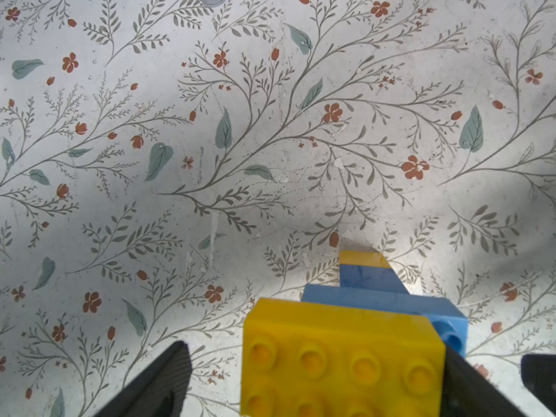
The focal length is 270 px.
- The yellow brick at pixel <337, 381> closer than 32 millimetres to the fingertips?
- yes
